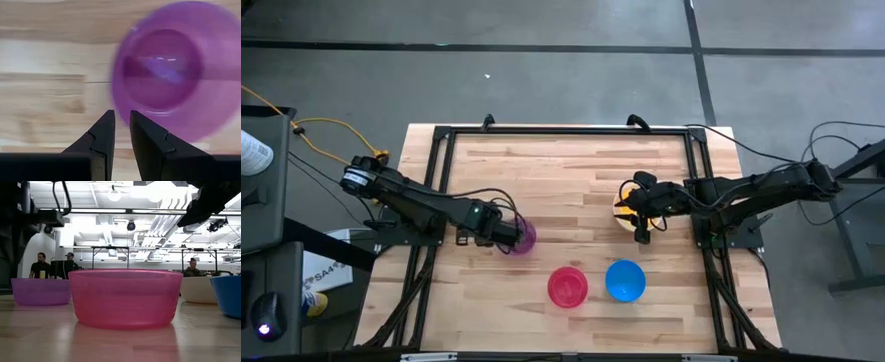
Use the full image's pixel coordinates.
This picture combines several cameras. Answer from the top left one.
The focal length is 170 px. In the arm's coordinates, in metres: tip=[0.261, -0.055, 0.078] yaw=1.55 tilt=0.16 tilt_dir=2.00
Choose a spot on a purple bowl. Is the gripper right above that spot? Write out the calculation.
Purple bowl: pixel (183, 69)
Going straight down, the gripper lands at: (105, 86)
Error right in the picture: about 0.086 m
Error up in the picture: about 0.018 m
Picture right, in the arm's axes = (cos(yaw), sin(yaw)) = (cos(1.55), sin(1.55)) = (0.021, 1.000)
Picture up, in the arm's axes = (-sin(yaw), cos(yaw)) = (-1.000, 0.021)
Move = error right * picture right + error up * picture up = 0.086 * (0.021, 1.000) + 0.018 * (-1.000, 0.021) = (-0.016, 0.086) m
Target = tip + move = (0.261, -0.055) + (-0.016, 0.086) = (0.245, 0.031) m
Distance to move = sqrt((-0.016)^2 + 0.086^2) = 0.087 m
Lined up (within 0.02 m)? 0.087 >= 0.02, so no
